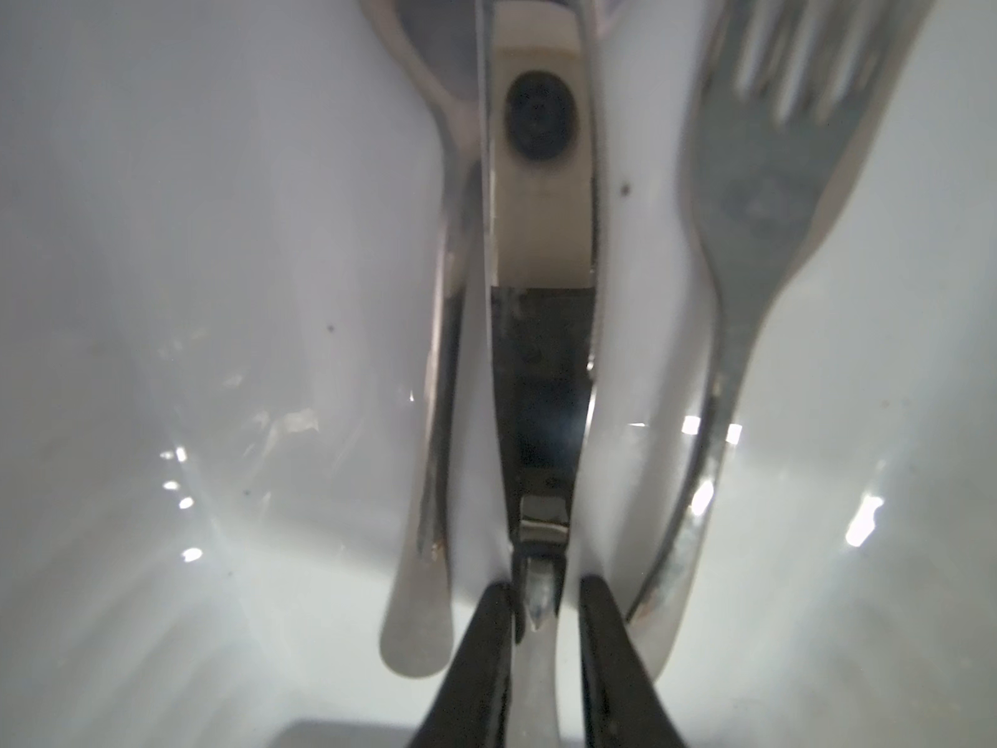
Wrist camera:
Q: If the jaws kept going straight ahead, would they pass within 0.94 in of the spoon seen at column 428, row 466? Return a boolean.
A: false
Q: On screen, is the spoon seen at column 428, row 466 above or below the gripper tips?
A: The spoon seen at column 428, row 466 appears above the gripper tips in the camera image.
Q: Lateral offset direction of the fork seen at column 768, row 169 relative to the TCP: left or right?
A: Looks like right.
